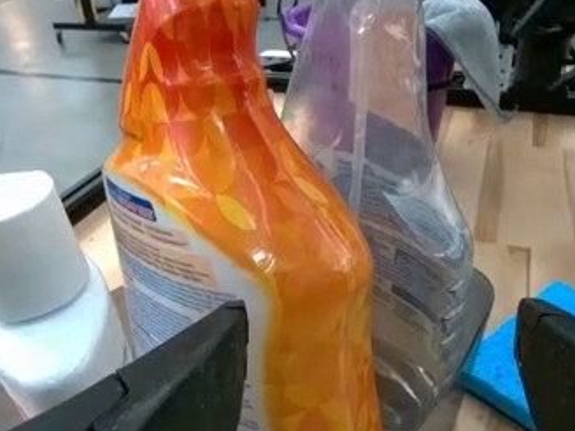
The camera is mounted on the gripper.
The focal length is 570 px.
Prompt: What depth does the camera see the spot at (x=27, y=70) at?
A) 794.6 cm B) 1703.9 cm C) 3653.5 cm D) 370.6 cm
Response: D)

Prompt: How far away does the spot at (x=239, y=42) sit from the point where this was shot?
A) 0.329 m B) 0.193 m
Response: B)

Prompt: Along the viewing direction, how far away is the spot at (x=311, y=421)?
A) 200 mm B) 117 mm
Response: A)

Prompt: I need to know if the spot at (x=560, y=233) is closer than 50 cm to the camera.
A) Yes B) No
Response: A)

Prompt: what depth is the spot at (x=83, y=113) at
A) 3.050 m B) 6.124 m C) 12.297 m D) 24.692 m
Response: A)

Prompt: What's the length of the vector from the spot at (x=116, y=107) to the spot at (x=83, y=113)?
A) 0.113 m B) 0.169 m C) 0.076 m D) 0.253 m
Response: B)

